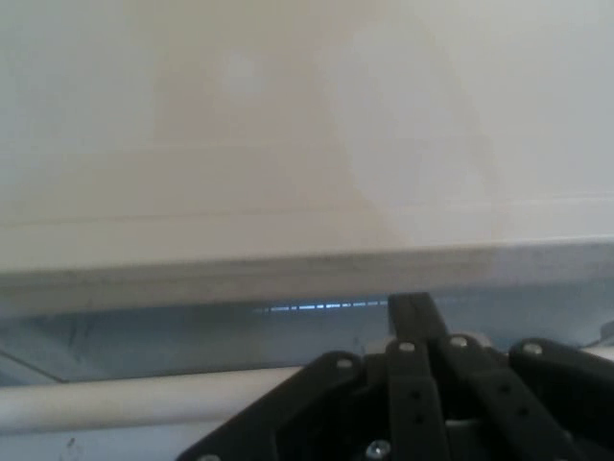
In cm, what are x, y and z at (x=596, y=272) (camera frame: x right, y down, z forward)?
(12.8, 1.9, 26.1)

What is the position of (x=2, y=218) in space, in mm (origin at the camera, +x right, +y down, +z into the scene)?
(-117, -4, 224)

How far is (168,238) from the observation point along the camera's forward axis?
0.226 meters

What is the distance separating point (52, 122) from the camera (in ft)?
0.795

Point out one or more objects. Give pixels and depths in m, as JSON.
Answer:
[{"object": "handle", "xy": [124, 398], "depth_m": 0.217}]

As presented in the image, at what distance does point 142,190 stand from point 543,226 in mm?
164

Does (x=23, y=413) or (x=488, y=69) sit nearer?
(x=23, y=413)

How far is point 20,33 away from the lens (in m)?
0.259

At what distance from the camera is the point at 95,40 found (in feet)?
0.854

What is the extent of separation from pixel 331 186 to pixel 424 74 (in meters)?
0.074

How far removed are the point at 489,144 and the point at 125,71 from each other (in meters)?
0.163

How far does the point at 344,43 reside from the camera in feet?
0.891

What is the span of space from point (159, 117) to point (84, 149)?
0.108ft

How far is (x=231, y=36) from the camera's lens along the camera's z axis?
0.878ft

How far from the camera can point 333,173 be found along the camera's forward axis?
9.60 inches

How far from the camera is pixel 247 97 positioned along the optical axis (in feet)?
0.838
